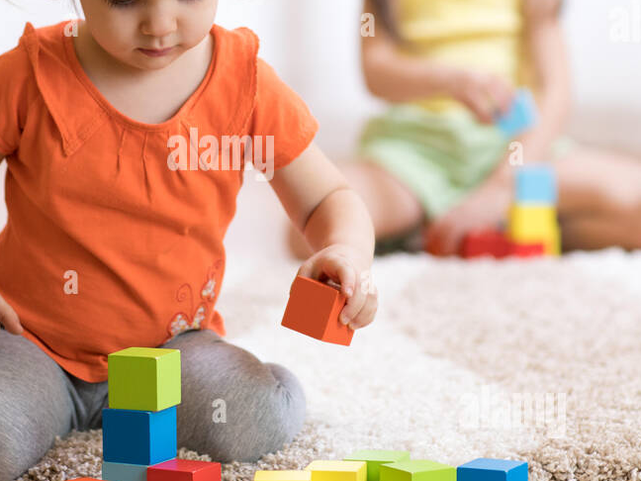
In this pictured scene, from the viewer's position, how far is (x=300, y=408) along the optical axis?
3.75 feet

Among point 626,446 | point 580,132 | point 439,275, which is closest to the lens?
point 626,446

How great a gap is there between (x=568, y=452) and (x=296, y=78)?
2004 mm

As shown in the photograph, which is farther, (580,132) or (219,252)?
(580,132)

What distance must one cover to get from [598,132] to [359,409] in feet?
6.11

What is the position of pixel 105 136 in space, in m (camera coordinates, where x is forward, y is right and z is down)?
(1.12, -0.16, -0.08)

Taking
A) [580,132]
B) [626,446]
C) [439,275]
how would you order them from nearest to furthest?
[626,446] < [439,275] < [580,132]

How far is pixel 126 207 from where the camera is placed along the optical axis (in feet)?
3.71

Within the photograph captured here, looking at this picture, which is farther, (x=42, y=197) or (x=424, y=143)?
(x=424, y=143)

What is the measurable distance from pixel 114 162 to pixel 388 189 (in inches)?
35.8

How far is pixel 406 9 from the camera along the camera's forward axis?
209 centimetres

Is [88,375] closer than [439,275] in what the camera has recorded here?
Yes

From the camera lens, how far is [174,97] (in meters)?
1.14

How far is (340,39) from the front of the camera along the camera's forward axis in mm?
2986

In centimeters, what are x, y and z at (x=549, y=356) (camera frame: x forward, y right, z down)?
(137, 21, 11)

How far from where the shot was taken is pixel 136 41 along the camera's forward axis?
41.5 inches

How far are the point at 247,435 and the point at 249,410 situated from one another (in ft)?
0.06

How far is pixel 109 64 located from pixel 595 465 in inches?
18.5

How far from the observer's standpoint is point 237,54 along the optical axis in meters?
1.17

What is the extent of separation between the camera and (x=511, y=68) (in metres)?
2.12

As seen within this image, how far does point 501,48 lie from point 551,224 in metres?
0.31

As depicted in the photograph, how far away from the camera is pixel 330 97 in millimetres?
2998

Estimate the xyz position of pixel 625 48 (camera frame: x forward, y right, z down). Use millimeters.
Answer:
(2926, 593, -373)
